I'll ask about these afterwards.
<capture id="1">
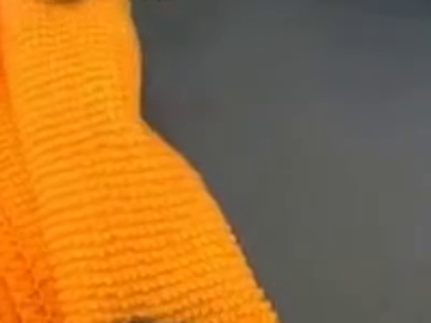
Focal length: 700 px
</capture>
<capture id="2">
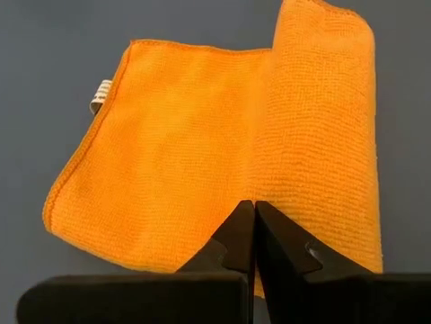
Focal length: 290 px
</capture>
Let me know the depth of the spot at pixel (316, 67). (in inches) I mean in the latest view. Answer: The camera is 5.9 inches from the spot at pixel (316, 67).
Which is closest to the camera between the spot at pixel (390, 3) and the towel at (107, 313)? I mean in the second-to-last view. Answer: The towel at (107, 313), I think.
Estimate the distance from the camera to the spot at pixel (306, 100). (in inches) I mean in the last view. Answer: It's about 5.5 inches away.
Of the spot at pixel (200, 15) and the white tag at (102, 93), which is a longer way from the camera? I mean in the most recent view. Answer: The spot at pixel (200, 15) is the more distant one.
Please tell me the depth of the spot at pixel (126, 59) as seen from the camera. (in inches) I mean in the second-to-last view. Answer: That's 5.3 inches.
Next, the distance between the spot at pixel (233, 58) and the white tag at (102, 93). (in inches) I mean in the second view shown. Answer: They're about 3.5 inches apart.
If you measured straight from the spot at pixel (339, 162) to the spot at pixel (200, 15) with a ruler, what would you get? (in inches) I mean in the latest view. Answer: roughly 7.1 inches
